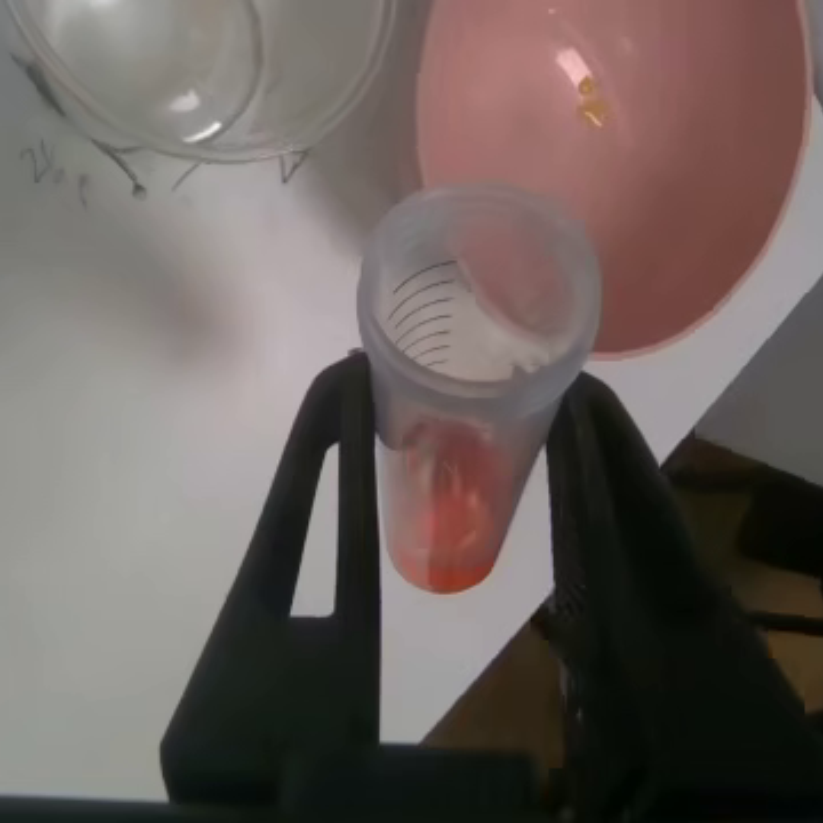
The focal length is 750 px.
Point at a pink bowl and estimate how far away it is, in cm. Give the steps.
Pixel: (613, 104)
Endpoints: (424, 177), (794, 177)
Size in the image = 794 − 424 = 370 px
Real size ≈ 13.1 cm
Depth = focal length × real size ÷ size in the image = 750 × 13.1 ÷ 370 = 26.6 cm
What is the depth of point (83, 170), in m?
0.24
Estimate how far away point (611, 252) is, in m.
0.29
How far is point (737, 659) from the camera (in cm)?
7.5
